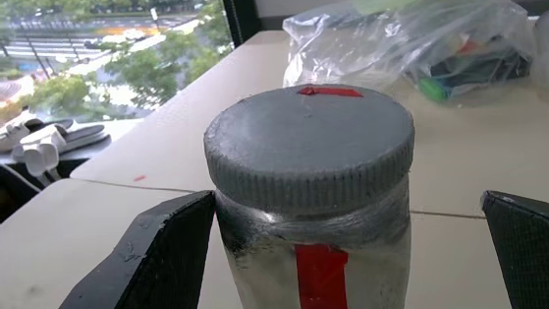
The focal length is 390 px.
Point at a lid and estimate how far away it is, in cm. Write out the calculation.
Location: (301, 149)
Endpoints: (206, 153), (413, 145)
Span in pixels = √((413 - 206)² + (153 - 145)²) = 207 px
Actual span ≈ 4.3 cm
Depth = focal length · actual span / span in pixels = 390 · 4.3 / 207 = 8.1 cm
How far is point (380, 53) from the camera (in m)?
0.34
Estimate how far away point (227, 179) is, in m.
0.08
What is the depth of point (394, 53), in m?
0.33
